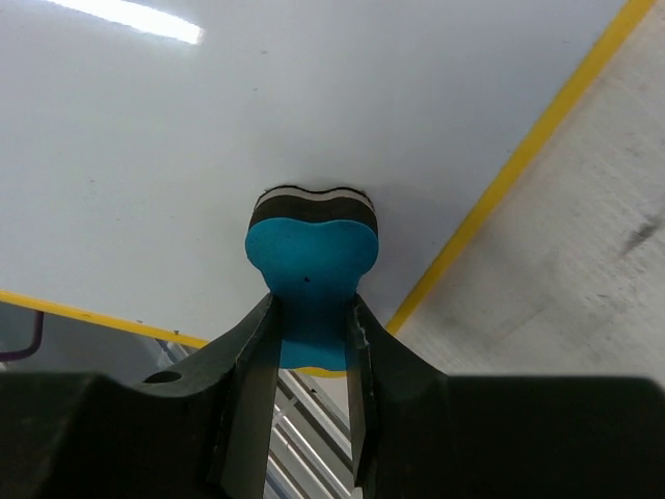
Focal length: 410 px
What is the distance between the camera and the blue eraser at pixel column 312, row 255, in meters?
roughly 0.121 meters

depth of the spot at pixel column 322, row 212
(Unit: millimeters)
roughly 117 millimeters

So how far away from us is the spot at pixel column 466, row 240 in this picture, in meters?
roughly 0.143 meters

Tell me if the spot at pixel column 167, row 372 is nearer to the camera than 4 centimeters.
no

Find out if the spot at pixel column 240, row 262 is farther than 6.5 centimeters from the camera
yes

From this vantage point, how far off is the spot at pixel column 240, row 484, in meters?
roughly 0.079 meters

